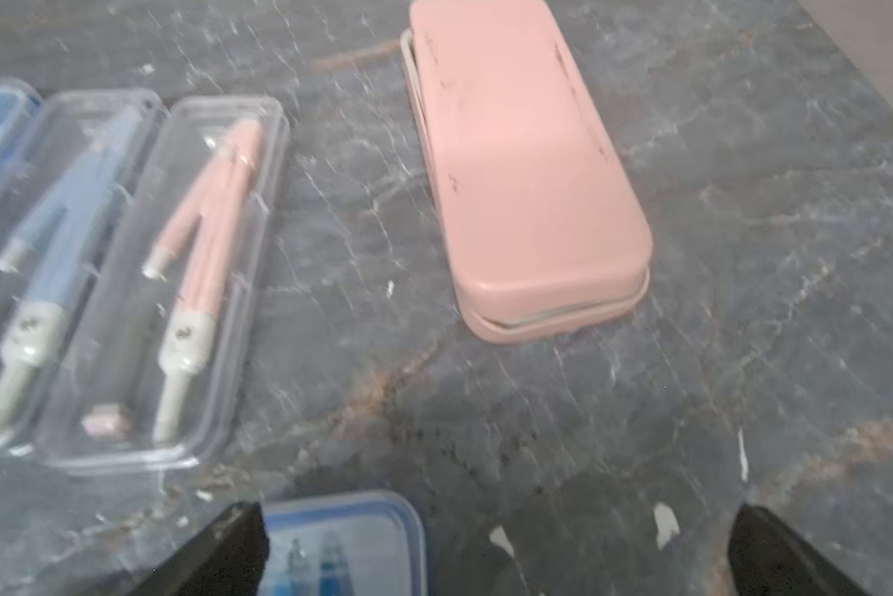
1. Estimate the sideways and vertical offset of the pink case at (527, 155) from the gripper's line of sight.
Right: 0.004 m, up: 0.037 m
